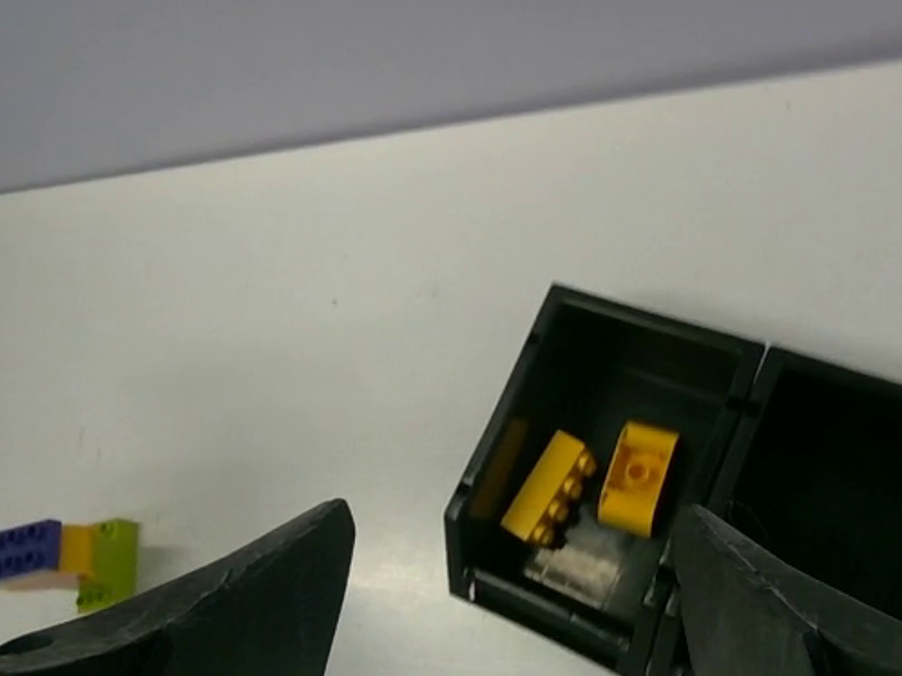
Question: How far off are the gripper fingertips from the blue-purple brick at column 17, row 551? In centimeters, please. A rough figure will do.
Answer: 43 centimeters.

